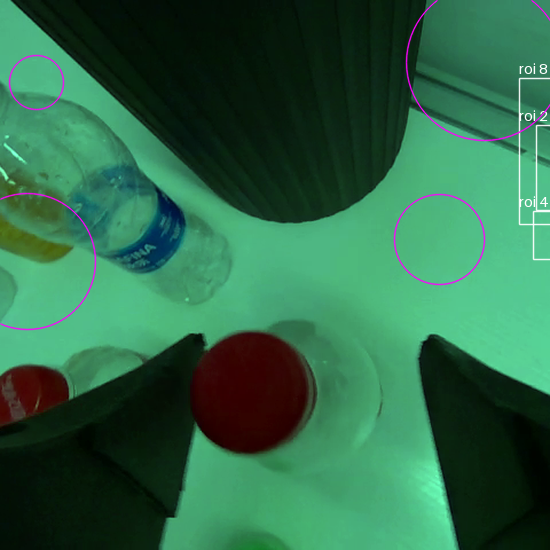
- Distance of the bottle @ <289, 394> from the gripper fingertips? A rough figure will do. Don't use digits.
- Four centimetres.
